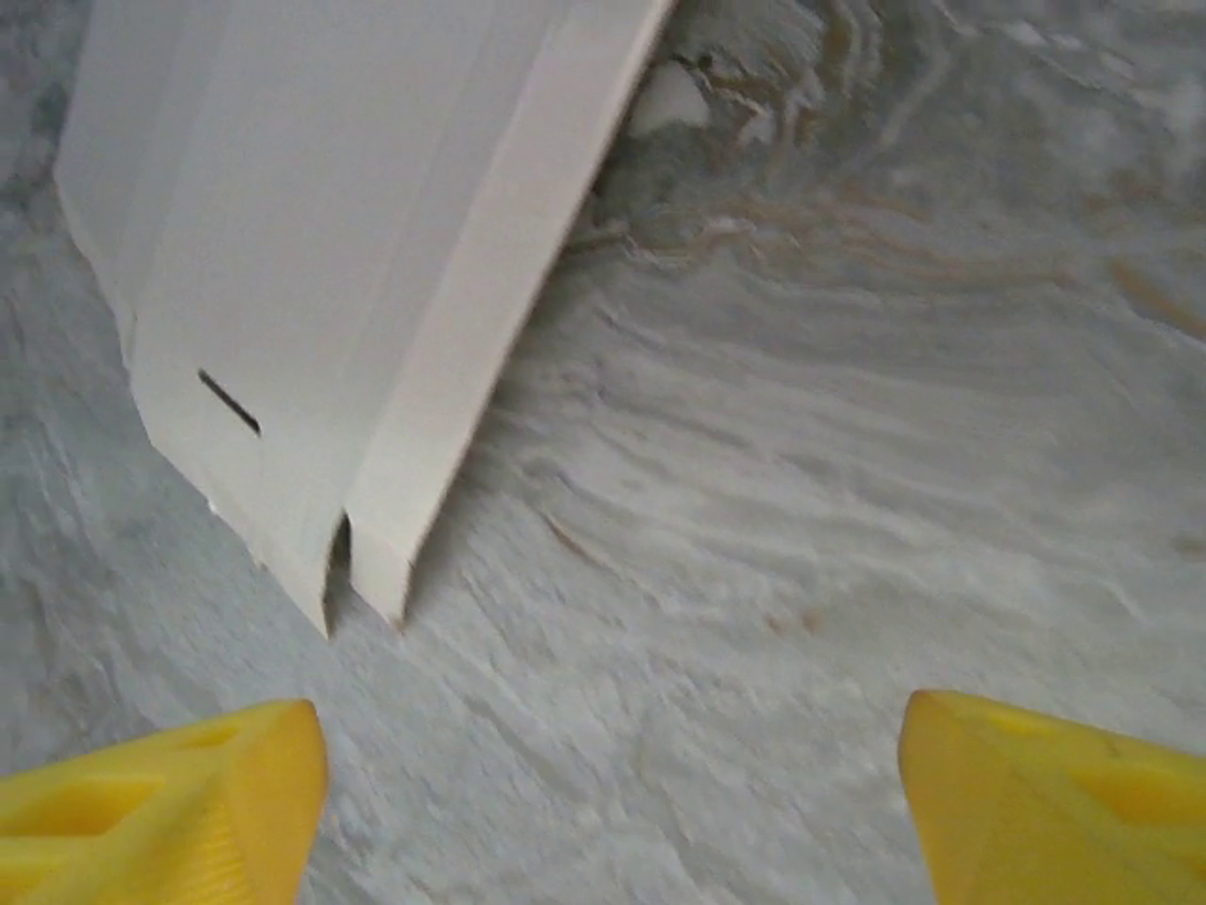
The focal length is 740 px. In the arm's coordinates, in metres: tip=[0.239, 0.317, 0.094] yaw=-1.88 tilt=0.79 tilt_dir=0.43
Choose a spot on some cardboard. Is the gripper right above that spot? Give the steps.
Cardboard: pixel (321, 197)
Spot straight below the gripper: (814, 650)
Gap right in the picture ~ -0.128 m
Gap up in the picture ~ 0.125 m
Picture right, in the arm's axes = (cos(yaw), sin(yaw)) = (cos(-1.88), sin(-1.88)) = (-0.304, -0.953)
Picture up, in the arm's axes = (-sin(yaw), cos(yaw)) = (0.953, -0.304)
Move = gap right * picture right + gap up * picture up = -0.128 * (-0.304, -0.953) + 0.125 * (0.953, -0.304) = (0.158, 0.084) m
Target = tip + move = (0.239, 0.317) + (0.158, 0.084) = (0.397, 0.401) m
Length of the move = sqrt(0.158**2 + 0.084**2) = 0.179 m
Lined up (within 0.02 m)? 0.179 >= 0.02, so no
